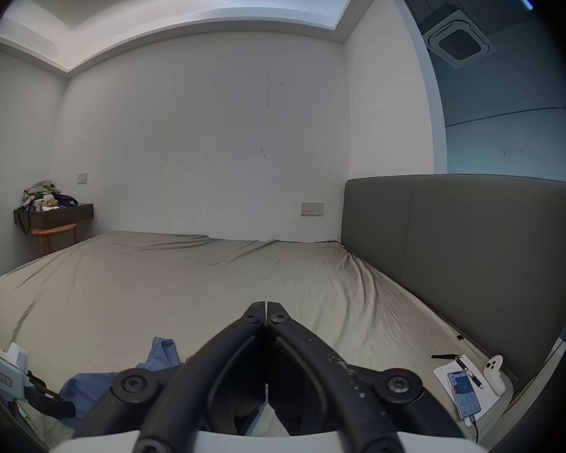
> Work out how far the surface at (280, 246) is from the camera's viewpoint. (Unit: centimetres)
Around 132.3 cm.
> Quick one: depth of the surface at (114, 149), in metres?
Around 1.131 m.
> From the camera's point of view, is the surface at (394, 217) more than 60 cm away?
Yes.
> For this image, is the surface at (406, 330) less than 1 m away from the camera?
Yes.
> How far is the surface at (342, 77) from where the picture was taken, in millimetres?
Around 1264 mm.
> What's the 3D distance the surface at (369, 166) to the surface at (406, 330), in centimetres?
Around 100.9 cm.
